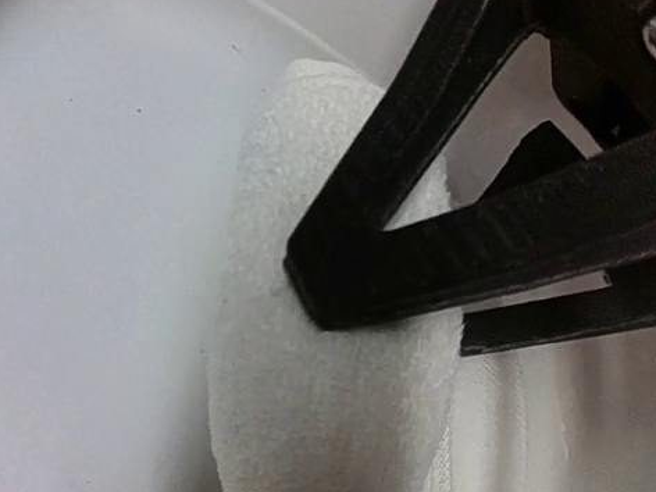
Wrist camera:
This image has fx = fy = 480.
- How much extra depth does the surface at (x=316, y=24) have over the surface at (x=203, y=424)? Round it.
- ~5 centimetres.
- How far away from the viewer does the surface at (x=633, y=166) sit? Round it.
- ~5 centimetres.
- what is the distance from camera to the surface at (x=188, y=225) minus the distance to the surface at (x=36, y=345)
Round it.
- ~3 centimetres.
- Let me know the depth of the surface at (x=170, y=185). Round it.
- ~12 centimetres.
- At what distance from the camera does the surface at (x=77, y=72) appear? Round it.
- ~10 centimetres.
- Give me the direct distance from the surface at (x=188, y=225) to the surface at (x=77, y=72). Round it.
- ~5 centimetres.
